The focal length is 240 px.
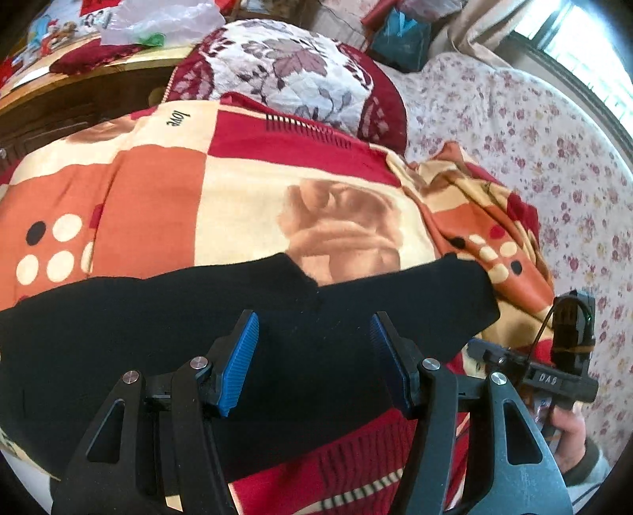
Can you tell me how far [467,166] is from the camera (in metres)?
0.417

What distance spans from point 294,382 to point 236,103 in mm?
389

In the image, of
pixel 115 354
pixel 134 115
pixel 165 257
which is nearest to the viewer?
pixel 115 354

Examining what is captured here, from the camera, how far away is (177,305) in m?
0.124

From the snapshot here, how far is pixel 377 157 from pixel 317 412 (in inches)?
16.64

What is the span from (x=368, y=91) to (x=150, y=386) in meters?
0.561

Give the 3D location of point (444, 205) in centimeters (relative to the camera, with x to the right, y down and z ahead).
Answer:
(24.8, -10.1, 40.7)

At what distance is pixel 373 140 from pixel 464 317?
1.282ft

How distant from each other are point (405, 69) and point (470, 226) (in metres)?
0.889

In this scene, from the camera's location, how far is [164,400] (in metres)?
0.062

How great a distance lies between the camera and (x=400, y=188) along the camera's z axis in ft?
1.293

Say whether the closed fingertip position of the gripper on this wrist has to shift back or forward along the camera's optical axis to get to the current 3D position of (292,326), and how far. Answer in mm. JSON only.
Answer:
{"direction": "forward", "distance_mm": 24}

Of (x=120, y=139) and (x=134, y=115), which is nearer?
(x=120, y=139)

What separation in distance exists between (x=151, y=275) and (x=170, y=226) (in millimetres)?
47

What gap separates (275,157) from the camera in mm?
289

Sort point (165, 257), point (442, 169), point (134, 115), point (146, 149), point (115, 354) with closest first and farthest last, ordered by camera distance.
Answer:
point (115, 354) < point (165, 257) < point (146, 149) < point (134, 115) < point (442, 169)

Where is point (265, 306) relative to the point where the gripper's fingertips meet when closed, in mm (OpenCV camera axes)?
(-31, -5, 23)

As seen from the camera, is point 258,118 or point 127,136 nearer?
point 127,136

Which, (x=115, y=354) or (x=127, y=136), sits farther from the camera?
(x=127, y=136)

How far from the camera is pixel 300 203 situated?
250 millimetres

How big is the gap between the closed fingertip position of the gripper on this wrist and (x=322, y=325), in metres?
0.039

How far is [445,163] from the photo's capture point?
445 mm

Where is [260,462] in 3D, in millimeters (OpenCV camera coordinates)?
(-32, 125, 108)

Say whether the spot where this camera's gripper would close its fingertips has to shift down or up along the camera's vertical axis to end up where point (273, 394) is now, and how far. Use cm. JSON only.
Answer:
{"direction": "down", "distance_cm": 4.7}

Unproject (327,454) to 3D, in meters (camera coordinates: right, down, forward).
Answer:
(0.011, 0.153, 0.146)

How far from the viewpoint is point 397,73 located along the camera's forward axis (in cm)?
66.1

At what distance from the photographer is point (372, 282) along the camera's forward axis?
22.2 cm
